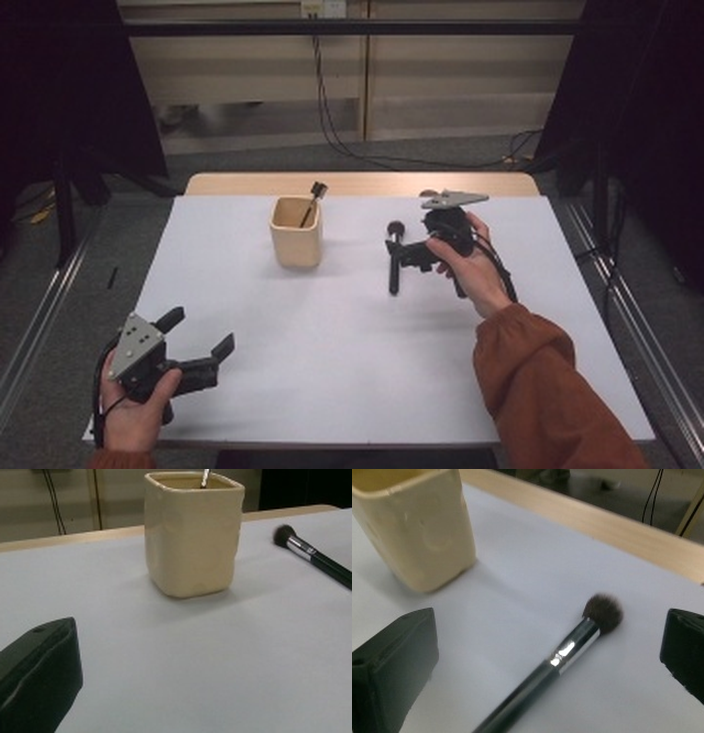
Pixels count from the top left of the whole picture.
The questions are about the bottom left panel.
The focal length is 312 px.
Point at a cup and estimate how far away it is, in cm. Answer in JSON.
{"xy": [192, 534], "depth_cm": 27.8}
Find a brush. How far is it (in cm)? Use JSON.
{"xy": [319, 560], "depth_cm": 39.5}
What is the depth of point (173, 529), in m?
0.273
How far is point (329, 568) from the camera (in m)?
0.381
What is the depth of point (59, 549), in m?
0.403
